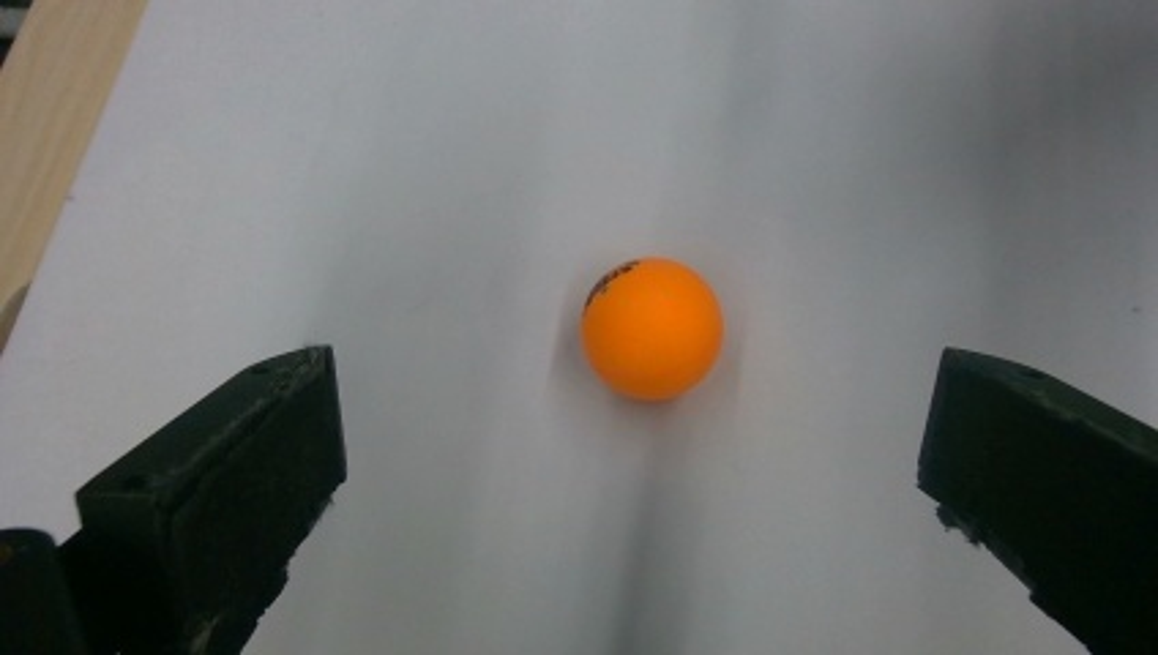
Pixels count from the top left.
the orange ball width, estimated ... 3.8 centimetres.
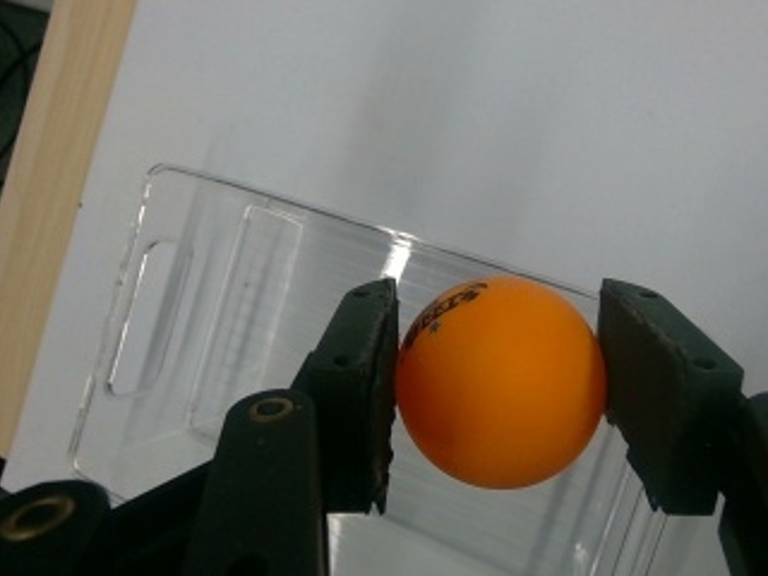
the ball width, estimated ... 3.4 centimetres.
